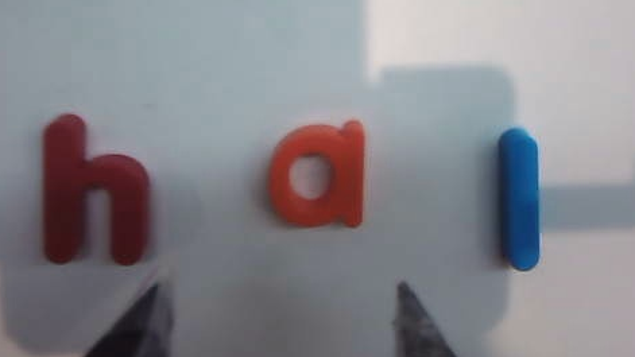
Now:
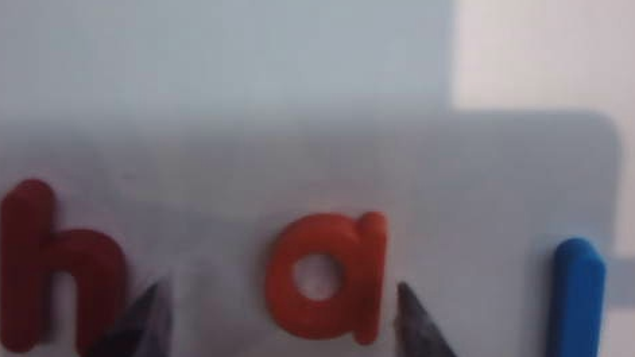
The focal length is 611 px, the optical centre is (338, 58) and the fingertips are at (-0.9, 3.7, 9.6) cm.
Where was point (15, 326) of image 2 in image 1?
[56, 242]
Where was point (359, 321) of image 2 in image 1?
[348, 209]
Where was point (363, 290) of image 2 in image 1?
[349, 182]
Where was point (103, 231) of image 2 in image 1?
[129, 154]
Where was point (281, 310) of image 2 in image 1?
[282, 205]
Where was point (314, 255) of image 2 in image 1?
[308, 156]
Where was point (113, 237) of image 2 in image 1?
[138, 159]
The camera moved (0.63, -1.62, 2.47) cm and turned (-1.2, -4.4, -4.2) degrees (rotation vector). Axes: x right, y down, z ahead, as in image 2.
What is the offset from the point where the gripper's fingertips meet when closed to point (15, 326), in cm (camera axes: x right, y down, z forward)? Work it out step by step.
Match in image 1: (56, 242)
Lens distortion: small
Without the rotation = (56, 242) rotated by (1.2, 4.4, 4.2) degrees = (101, 204)
Parallax in y = 204 - 326 = -122 px
Pixels from centre = 204 - 58 = 146 px
Depth = (focal length * move down - pixels from centre * move ahead) / parallax = (611 * (-1.62) - 146 * 2.47) / (-122) = (-989.82 - 360.62) / (-122) = -1350.44 / (-122) = 11.1 cm
Right of the camera = (x - centre x) * depth / focal length = (15 - 338) * 11.1 / 611 = -5.9 cm
Down from the camera = (y - centre y) * depth / focal length = (326 - 58) * 11.1 / 611 = 4.9 cm
From the fingertips = (right, down, depth) - fingertips = (-5.9, 4.9, 11.1) - (-0.9, 3.7, 9.6) = (-5.0, 1.2, 1.5) cm
Between the fingers? maybe
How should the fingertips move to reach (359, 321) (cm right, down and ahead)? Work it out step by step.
Match in image 1: (348, 209)
Lens distortion: small
Without the rotation = (348, 209) rotated by (1.2, 4.4, 4.2) degrees = (384, 198)
Parallax in y = 198 - 321 = -123 px
Pixels from centre = 198 - 58 = 140 px
Depth = (focal length * move down - pixels from centre * move ahead) / parallax = (611 * (-1.62) - 140 * 2.47) / (-123) = (-989.82 - 345.8) / (-123) = -1335.62 / (-123) = 10.9 cm
Right of the camera = (x - centre x) * depth / focal length = (359 - 338) * 10.9 / 611 = 0.4 cm
Down from the camera = (y - centre y) * depth / focal length = (321 - 58) * 10.9 / 611 = 4.7 cm
From the fingertips = (right, down, depth) - fingertips = (0.4, 4.7, 10.9) - (-0.9, 3.7, 9.6) = (1.3, 1.0, 1.3) cm
Between the fingers? maybe
